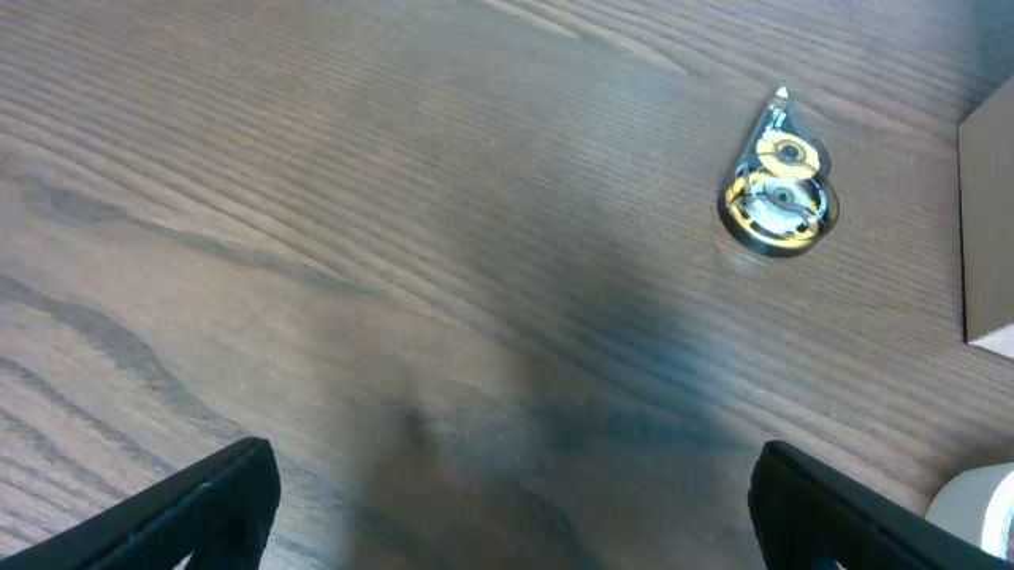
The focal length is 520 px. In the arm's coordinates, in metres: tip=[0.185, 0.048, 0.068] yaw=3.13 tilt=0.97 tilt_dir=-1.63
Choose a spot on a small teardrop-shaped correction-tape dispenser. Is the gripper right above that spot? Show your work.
Small teardrop-shaped correction-tape dispenser: pixel (777, 197)
Spot straight below the gripper: (489, 511)
Error right in the image ≈ 0.120 m
Error up in the image ≈ 0.123 m
Image right, in the arm's axes = (cos(yaw), sin(yaw)) = (cos(3.13), sin(3.13)) = (-1.000, 0.012)
Image up, in the arm's axes = (-sin(yaw), cos(yaw)) = (-0.012, -1.000)
Move = error right × image right + error up × image up = 0.120 × (-1.000, 0.012) + 0.123 × (-0.012, -1.000) = (-0.121, -0.122) m
New position = tip + move = (0.185, 0.048) + (-0.121, -0.122) = (0.064, -0.074) m
Distance to move = √((-0.121)² + (-0.122)²) = 0.172 m
Lined up (within 0.02 m)? 0.172 ≥ 0.02, so no
